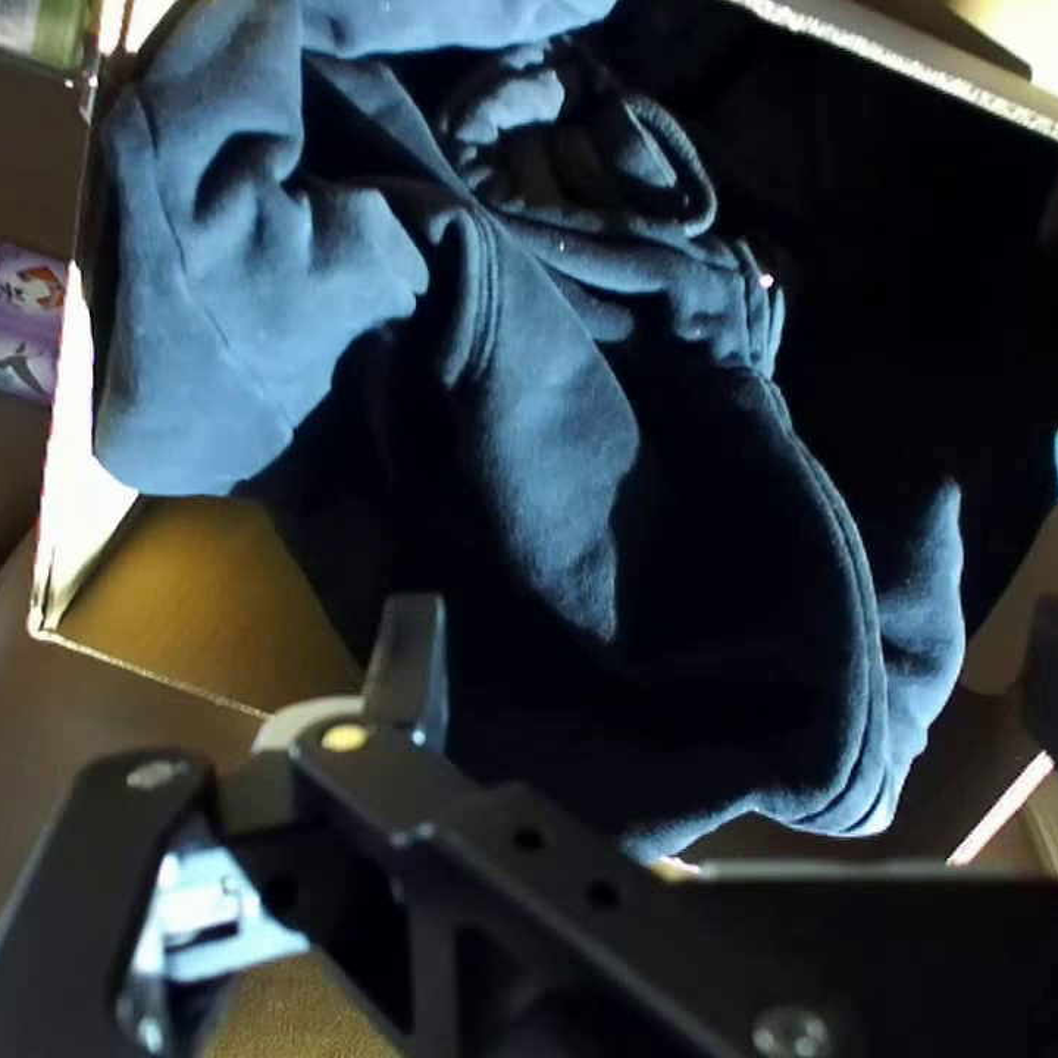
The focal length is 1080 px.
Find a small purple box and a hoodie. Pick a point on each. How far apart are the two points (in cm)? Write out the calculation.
Small purple box: pixel (12, 324), depth ≈ 60.3 cm
Hoodie: pixel (548, 428), depth ≈ 36.0 cm
Difference in the image plane ≈ 30.9 cm
Depth difference = 60.3 − 36.0 = 24.3 cm
Distance = √(difference in the image plane² + depth difference²) = √(30.9² + 24.3²) = 39.3 cm
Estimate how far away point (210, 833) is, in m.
0.104
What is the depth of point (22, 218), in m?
0.617
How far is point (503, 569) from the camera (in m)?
0.381
